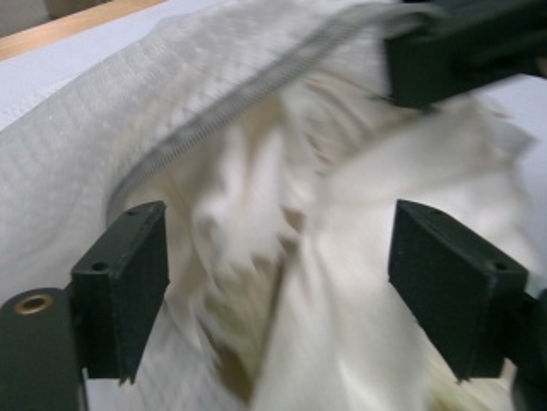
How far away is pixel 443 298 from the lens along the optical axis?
0.252 feet

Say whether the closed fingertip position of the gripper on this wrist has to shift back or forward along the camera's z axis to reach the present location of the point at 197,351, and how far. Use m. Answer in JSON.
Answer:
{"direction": "forward", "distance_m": 0.056}

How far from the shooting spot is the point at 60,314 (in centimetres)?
5.9

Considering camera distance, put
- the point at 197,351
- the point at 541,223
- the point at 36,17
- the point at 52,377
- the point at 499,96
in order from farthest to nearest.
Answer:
the point at 36,17 → the point at 499,96 → the point at 541,223 → the point at 197,351 → the point at 52,377

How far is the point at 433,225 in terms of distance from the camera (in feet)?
0.276

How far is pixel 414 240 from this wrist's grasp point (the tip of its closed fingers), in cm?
4.2

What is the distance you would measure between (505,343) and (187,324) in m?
0.138

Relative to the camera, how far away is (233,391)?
0.531 ft

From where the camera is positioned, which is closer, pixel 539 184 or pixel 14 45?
pixel 539 184

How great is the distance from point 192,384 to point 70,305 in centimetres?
11.5

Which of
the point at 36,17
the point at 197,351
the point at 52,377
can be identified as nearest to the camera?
the point at 52,377

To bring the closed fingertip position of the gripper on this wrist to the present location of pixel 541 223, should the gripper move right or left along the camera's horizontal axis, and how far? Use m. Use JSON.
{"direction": "right", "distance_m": 0.163}

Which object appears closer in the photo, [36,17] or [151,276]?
[151,276]

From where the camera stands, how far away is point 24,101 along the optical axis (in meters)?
0.281

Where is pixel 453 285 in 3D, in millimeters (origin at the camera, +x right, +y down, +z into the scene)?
(34, 15, 74)

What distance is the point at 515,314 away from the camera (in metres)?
0.066

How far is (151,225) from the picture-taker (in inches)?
3.43

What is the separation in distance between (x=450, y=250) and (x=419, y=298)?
0.015m

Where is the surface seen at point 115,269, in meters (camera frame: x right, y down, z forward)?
(-0.030, 0.012, 0.067)

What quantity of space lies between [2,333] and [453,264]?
0.080 metres

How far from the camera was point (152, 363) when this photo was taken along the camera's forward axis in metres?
0.165

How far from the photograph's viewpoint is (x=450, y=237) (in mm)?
79

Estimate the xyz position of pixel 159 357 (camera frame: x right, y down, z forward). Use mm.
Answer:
(-53, 70, 167)

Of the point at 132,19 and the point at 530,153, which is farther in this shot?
the point at 132,19

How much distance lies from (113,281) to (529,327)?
70 millimetres

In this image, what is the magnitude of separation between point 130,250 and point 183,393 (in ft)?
0.364

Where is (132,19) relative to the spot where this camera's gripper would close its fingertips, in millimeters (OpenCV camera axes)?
(-152, -208, 274)
